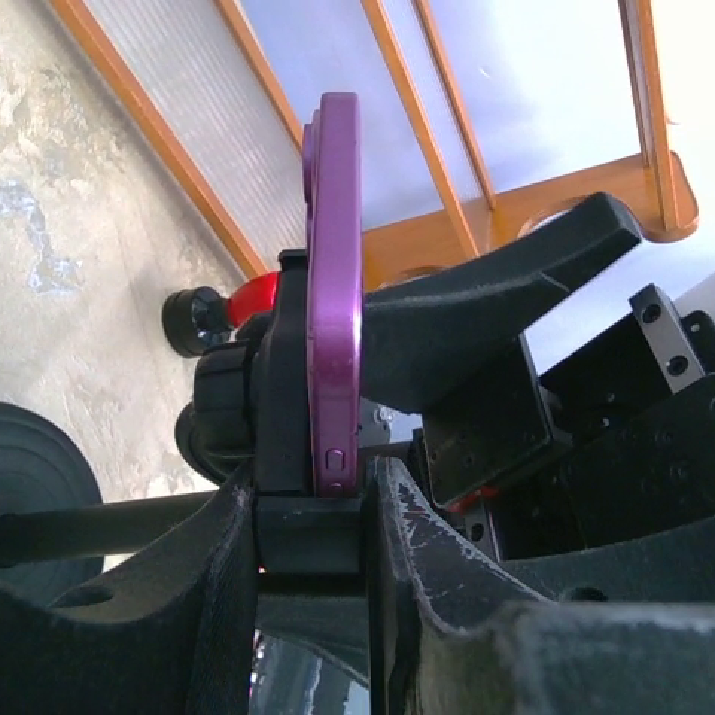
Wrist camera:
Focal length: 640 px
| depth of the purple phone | 110mm. |
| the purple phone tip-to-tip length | 73mm. |
